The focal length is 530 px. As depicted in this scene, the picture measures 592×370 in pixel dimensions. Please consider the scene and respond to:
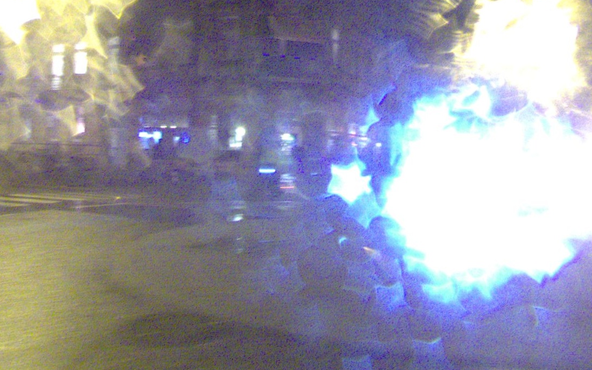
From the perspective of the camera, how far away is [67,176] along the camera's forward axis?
2011 centimetres

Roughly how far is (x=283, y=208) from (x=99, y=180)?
10.3 metres

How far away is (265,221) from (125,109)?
20.5m

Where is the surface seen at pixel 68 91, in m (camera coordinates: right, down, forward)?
(-13.15, -5.16, 29.44)

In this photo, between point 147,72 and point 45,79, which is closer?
point 147,72

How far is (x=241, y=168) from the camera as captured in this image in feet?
79.5

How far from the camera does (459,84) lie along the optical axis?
190 feet

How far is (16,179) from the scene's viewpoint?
20971mm

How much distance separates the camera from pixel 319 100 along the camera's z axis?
24.8 meters

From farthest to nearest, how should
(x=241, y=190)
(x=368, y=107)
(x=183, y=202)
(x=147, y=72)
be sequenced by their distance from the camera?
1. (x=368, y=107)
2. (x=147, y=72)
3. (x=241, y=190)
4. (x=183, y=202)

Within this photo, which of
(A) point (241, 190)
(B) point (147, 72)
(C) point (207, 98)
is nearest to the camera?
(A) point (241, 190)

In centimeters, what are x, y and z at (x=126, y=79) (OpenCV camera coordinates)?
(-907, -536, 2739)

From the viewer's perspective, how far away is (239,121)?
24.2m

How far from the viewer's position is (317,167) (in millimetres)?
24264

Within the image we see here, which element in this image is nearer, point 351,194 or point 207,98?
point 351,194

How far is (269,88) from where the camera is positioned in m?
24.0

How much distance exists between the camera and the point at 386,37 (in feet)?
113

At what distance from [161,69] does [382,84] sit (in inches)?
583

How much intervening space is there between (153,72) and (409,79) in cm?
2230

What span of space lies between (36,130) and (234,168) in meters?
14.5

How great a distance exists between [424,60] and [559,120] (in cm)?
2937

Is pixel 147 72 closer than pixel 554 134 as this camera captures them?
No

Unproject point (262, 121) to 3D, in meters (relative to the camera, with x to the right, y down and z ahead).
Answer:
(-1.55, -2.75, 24.01)
